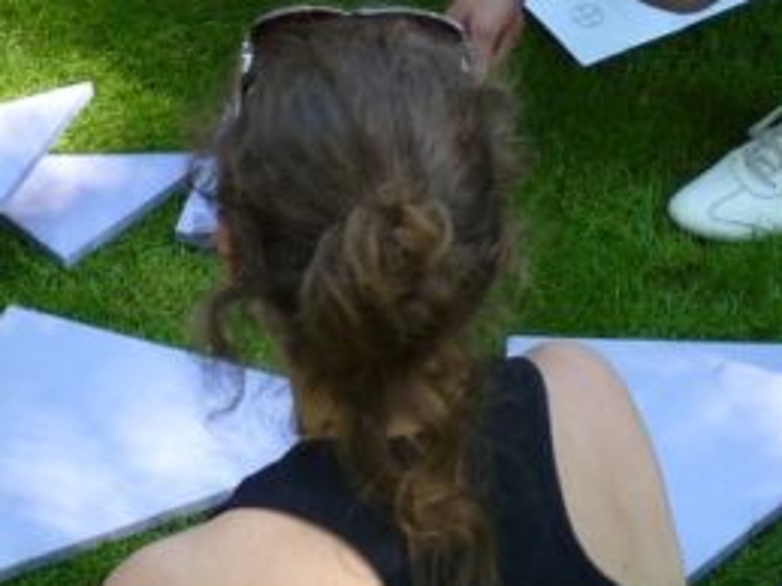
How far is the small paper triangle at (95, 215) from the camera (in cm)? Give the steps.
Edges: (51, 257), (190, 155)
Real span ≈ 23.4 cm
Span in pixels = √((190 − 51)² + (257 − 155)²) = 172 px
Focal length ≈ 2580 px
Distance = focal length × real span / span in pixels = 2580 × 23.4 / 172 = 351.0 cm
